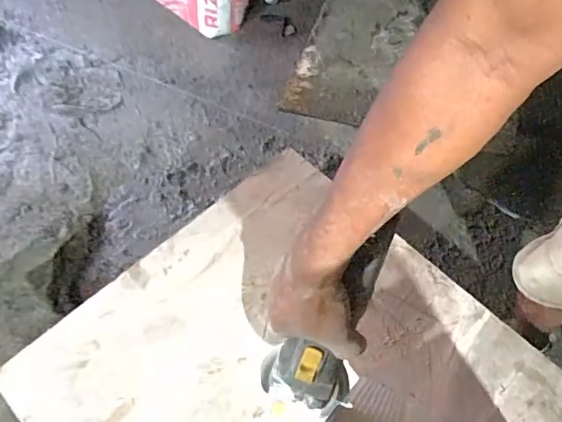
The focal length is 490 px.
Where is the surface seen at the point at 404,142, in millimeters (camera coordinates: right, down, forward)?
(86, -48, 329)

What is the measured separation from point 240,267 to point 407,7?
0.758 m

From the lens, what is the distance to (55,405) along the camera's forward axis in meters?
0.757

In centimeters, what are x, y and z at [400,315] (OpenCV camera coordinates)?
(19.6, 16.9, 78.0)

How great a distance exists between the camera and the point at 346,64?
1057 mm

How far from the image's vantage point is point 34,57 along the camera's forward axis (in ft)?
5.271

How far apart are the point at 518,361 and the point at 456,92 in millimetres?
584

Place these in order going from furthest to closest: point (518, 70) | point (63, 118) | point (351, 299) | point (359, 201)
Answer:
point (63, 118)
point (351, 299)
point (359, 201)
point (518, 70)

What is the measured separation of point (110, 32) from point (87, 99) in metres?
0.277

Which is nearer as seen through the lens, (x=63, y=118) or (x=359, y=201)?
(x=359, y=201)

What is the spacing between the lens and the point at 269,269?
0.819 metres

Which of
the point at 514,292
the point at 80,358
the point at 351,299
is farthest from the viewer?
the point at 514,292

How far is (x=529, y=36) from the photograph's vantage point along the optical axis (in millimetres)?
263

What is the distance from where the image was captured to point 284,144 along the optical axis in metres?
1.414

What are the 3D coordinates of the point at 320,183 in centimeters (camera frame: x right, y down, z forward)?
(7.6, -5.2, 91.1)

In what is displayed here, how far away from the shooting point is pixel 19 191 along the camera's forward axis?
137.0 cm

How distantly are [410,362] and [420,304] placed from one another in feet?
0.333

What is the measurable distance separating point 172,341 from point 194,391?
84 millimetres

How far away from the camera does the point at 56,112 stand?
4.925 feet

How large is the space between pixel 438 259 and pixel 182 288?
0.685 meters

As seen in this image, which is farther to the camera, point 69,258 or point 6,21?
point 6,21

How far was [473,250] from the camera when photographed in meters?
1.211

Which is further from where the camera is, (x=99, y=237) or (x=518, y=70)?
(x=99, y=237)
